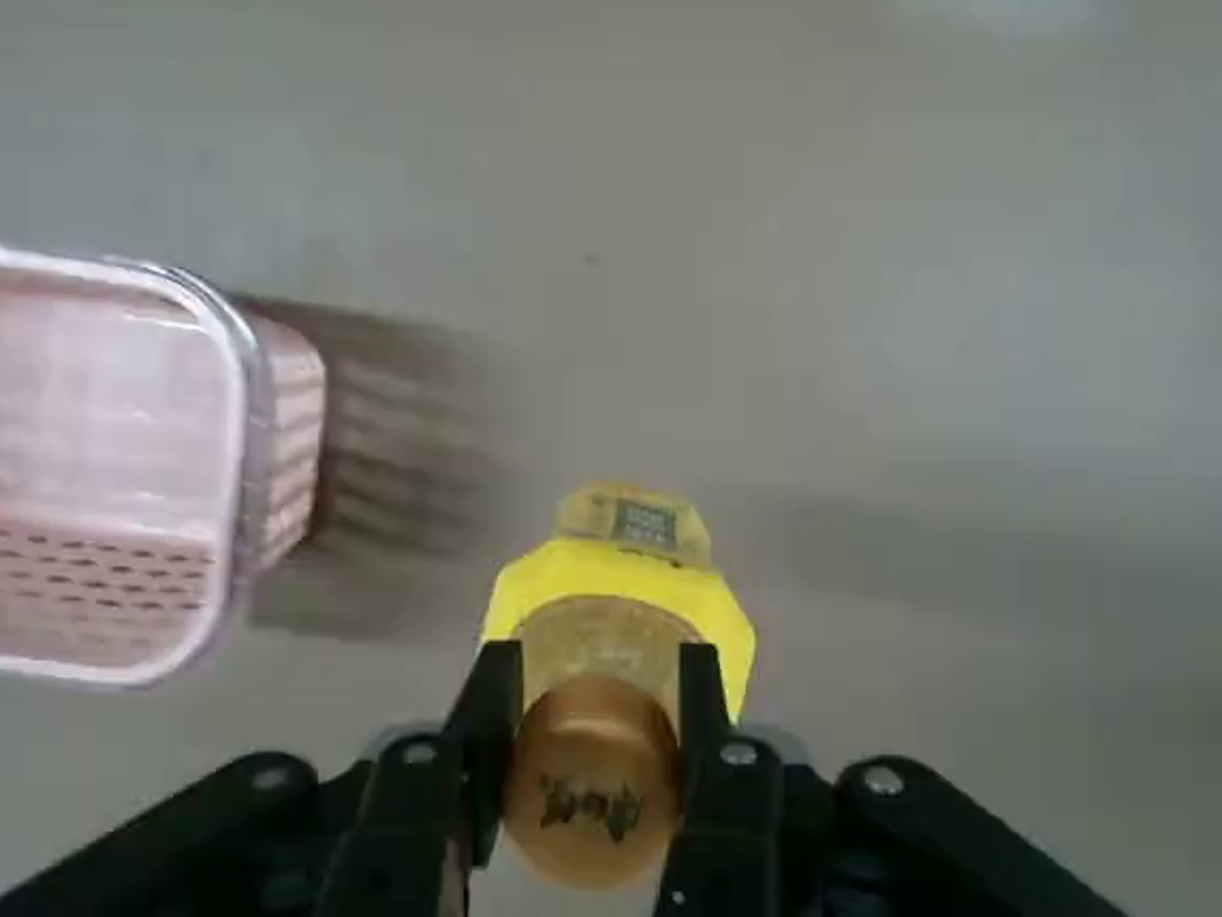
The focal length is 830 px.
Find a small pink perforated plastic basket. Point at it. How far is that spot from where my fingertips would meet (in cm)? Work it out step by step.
Where the fingertips would meet: at (602, 685), depth ≈ 15.6 cm
Small pink perforated plastic basket: at (142, 420), depth ≈ 53.7 cm
Ahead = object depth - fingertip depth = 53.7 - 15.6 = 38.1 cm
Right of the fingertips ≈ -32.1 cm
Down from the fingertips ≈ -4.8 cm
Total distance = sqrt(ahead^2 + right^2 + down^2) = sqrt(38.1^2 + (-32.1)^2 + (-4.8)^2) = 50.1 cm
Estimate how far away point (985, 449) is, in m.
0.561
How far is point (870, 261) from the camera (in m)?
0.548
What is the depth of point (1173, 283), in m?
0.555
